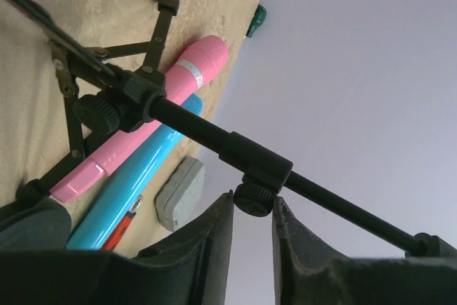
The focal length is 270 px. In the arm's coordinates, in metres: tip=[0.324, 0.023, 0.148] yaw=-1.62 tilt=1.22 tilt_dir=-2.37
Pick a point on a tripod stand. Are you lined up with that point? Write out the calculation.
Tripod stand: pixel (131, 94)
Where the gripper would land if lowered straight down: (107, 125)
Offset right in the image ~ 0.021 m
Offset up in the image ~ 0.004 m
Image right, in the arm's axes = (cos(yaw), sin(yaw)) = (cos(-1.62), sin(-1.62)) = (-0.049, -0.999)
Image up, in the arm's axes = (-sin(yaw), cos(yaw)) = (0.999, -0.049)
Move = offset right * image right + offset up * image up = 0.021 * (-0.049, -0.999) + 0.004 * (0.999, -0.049) = (0.003, -0.021) m
Goal = tip + move = (0.324, 0.023) + (0.003, -0.021) = (0.327, 0.002) m
Length of the move = sqrt(0.003**2 + (-0.021)**2) = 0.021 m
Lined up (within 0.02 m)? 0.021 >= 0.02, so no
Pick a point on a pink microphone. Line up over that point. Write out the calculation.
Pink microphone: pixel (198, 66)
Where the gripper would land if lowered straight down: (107, 125)
Offset right in the image ~ 0.082 m
Offset up in the image ~ -0.144 m, ignoring height (the point only appears above the landing spot because of the viewpoint)
Image right, in the arm's axes = (cos(yaw), sin(yaw)) = (cos(-1.62), sin(-1.62)) = (-0.049, -0.999)
Image up, in the arm's axes = (-sin(yaw), cos(yaw)) = (0.999, -0.049)
Move = offset right * image right + offset up * image up = 0.082 * (-0.049, -0.999) + (-0.144) * (0.999, -0.049) = (-0.148, -0.075) m
Goal = tip + move = (0.324, 0.023) + (-0.148, -0.075) = (0.176, -0.052) m
Length of the move = sqrt((-0.148)**2 + (-0.075)**2) = 0.166 m
Lined up to begin with (within 0.02 m)? 0.166 >= 0.02, so no
